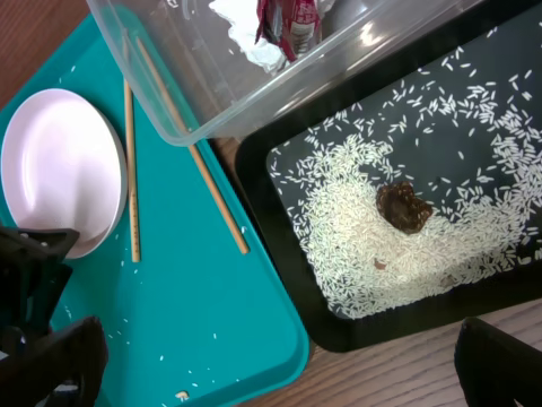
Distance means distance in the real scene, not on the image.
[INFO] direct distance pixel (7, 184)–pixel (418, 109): 46.4 centimetres.
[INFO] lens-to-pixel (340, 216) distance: 31.0 centimetres.
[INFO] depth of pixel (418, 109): 27.8 centimetres.
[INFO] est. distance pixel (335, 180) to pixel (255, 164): 7.1 centimetres.
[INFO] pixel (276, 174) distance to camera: 33.0 centimetres.
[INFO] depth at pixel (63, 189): 42.8 centimetres.
